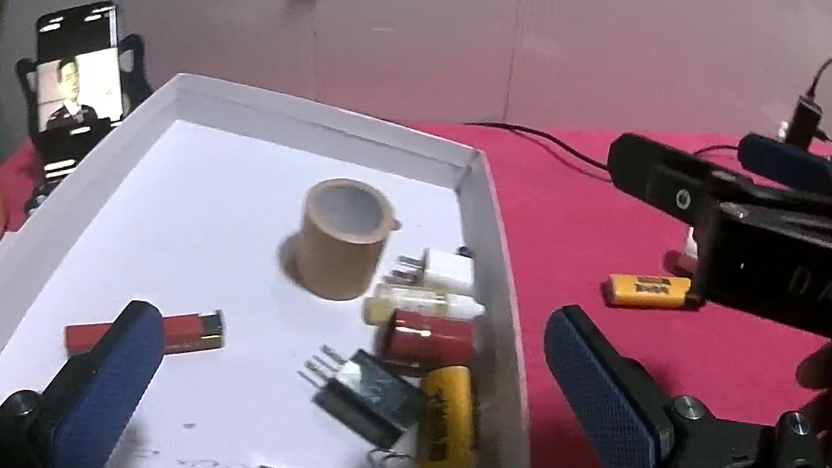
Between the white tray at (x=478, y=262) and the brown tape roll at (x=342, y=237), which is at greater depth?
The white tray.
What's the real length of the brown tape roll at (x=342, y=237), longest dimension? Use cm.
It measures roughly 7.0 cm.
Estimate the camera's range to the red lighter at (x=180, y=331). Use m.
Somewhere near 0.199 m.
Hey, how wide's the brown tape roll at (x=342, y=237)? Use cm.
Maybe 4.7 cm.
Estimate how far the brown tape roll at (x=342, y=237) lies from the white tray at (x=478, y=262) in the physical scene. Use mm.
Best guess: 103 mm.
